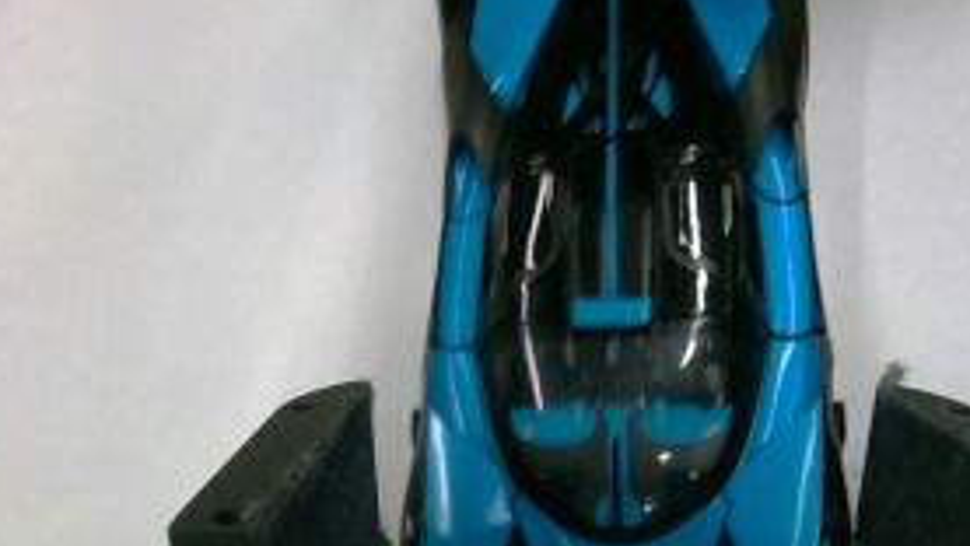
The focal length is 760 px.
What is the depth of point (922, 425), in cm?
8.8
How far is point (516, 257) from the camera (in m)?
0.123
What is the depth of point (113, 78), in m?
0.188
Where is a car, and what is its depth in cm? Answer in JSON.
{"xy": [628, 530], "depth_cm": 11.2}
